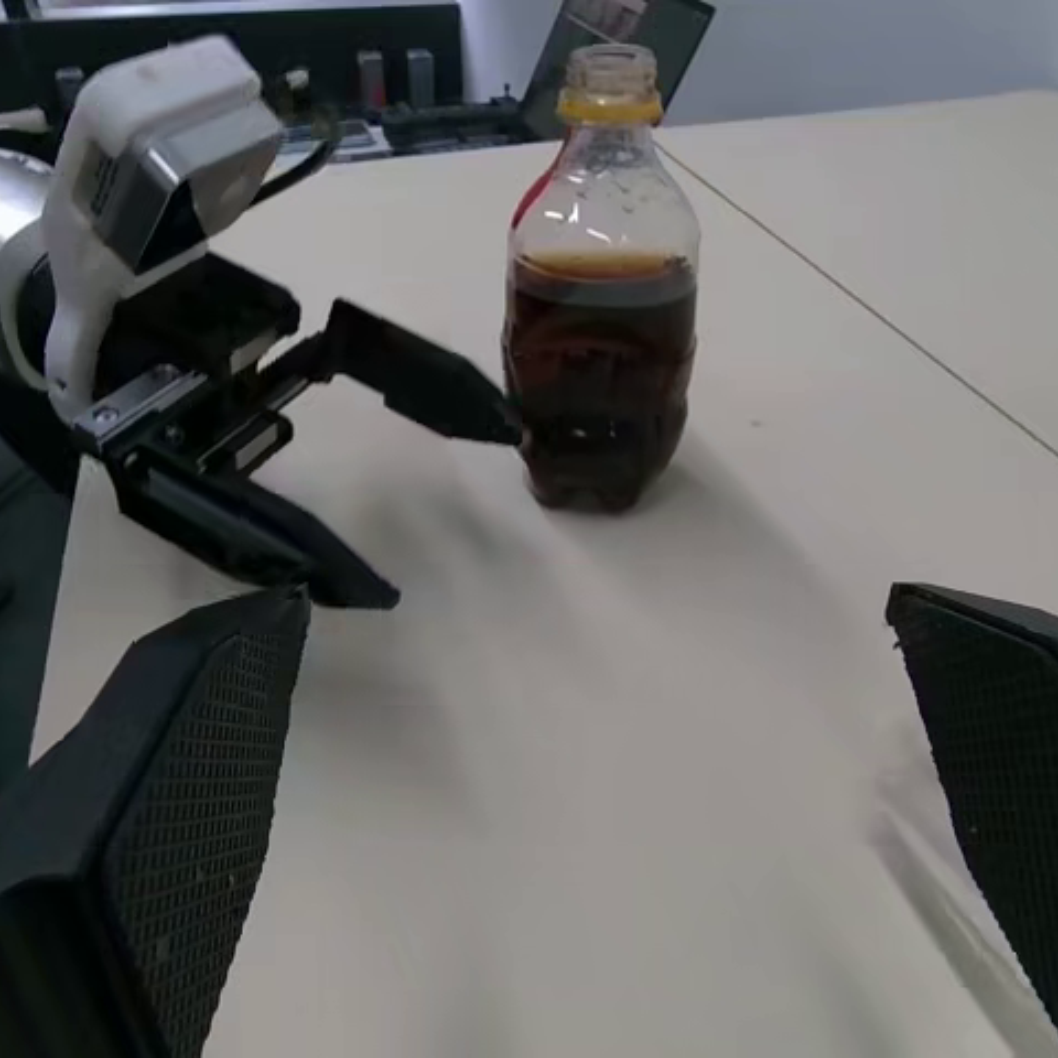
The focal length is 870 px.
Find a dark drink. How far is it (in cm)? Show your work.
Pixel: (591, 384)
Endpoints: (506, 272), (698, 281)
Span in the image = √((698 − 506)² + (281 − 272)²) = 192 px
Physical span ≈ 6.5 cm
Distance = focal length × physical span / span in the image = 870 × 6.5 / 192 = 29.5 cm
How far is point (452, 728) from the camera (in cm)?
25.2
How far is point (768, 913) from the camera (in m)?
0.21
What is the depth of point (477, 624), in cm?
28.5
